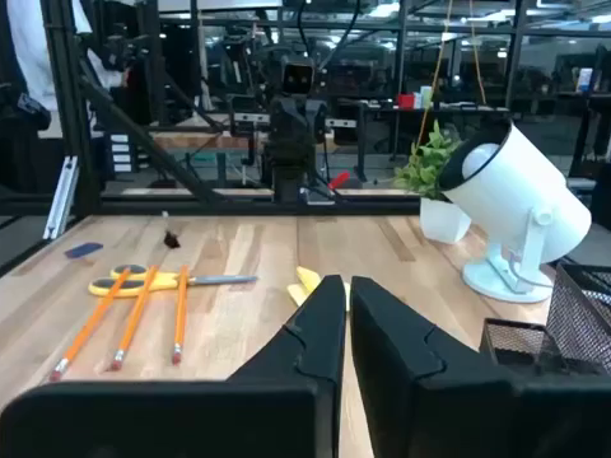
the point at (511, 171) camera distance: 0.420 metres.
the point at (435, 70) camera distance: 4.150 metres.
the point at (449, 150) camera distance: 0.568 metres.
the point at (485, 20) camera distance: 3.976 metres.
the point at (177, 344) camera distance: 0.388 metres.
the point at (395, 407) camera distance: 0.071 metres.
